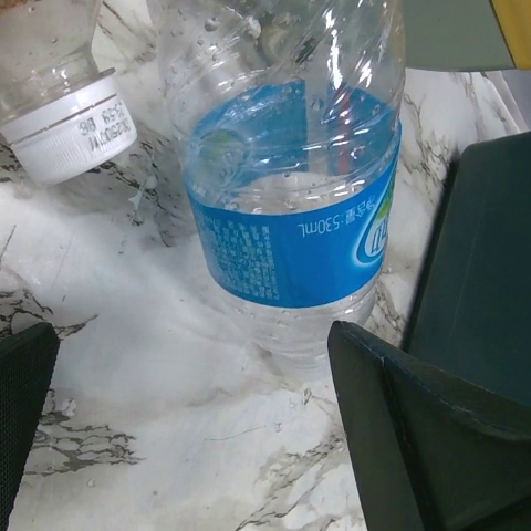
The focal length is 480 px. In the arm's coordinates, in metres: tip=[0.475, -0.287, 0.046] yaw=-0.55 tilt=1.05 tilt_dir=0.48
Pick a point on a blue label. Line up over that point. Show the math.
Blue label: at (292, 260)
Where the gripper would land: (131, 320)
Offset right in the picture ≈ 0.009 m
Offset up in the picture ≈ 0.022 m
Picture right, in the arm's axes = (cos(yaw), sin(yaw)) = (cos(-0.55), sin(-0.55)) = (0.853, -0.523)
Picture up, in the arm's axes = (-sin(yaw), cos(yaw)) = (0.523, 0.853)
Move = offset right × picture right + offset up × picture up = 0.009 × (0.853, -0.523) + 0.022 × (0.523, 0.853) = (0.019, 0.014) m
Target = tip + move = (0.475, -0.287) + (0.019, 0.014) = (0.494, -0.273) m
Distance to move = √(0.019² + 0.014²) = 0.024 m
Already lined up (within 0.02 m)? 0.024 ≥ 0.02, so no
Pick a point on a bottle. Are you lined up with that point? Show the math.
Bottle: at (282, 69)
Where the gripper would land: (131, 320)
Offset right in the picture ≈ -0.007 m, after correcting for the viewing angle (in raw pixels, the point is right of the landing spot)
Offset up in the picture ≈ 0.067 m
Picture right, in the arm's axes = (cos(yaw), sin(yaw)) = (cos(-0.55), sin(-0.55)) = (0.853, -0.523)
Picture up, in the arm's axes = (-sin(yaw), cos(yaw)) = (0.523, 0.853)
Move = offset right × picture right + offset up × picture up = -0.007 × (0.853, -0.523) + 0.067 × (0.523, 0.853) = (0.029, 0.061) m
Target = tip + move = (0.475, -0.287) + (0.029, 0.061) = (0.504, -0.226) m
Distance to move = √(0.029² + 0.061²) = 0.068 m
Lined up (within 0.02 m)? 0.068 ≥ 0.02, so no
